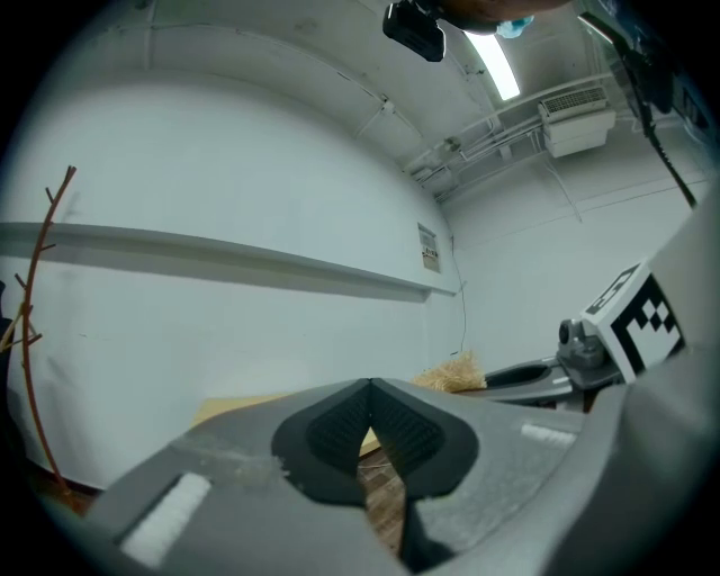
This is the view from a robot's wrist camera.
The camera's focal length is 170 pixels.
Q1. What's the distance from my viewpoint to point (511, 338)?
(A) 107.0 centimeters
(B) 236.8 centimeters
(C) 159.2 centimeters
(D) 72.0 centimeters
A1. (C)

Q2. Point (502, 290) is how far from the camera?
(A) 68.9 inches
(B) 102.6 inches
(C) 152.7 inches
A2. (A)

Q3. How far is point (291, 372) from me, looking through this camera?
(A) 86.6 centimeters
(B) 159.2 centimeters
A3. (A)

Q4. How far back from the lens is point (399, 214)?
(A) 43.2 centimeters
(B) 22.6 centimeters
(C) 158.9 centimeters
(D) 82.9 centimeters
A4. (C)

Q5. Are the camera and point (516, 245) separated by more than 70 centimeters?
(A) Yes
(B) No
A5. (A)

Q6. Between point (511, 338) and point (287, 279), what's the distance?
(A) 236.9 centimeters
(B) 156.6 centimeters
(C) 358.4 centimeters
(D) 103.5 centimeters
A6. (A)

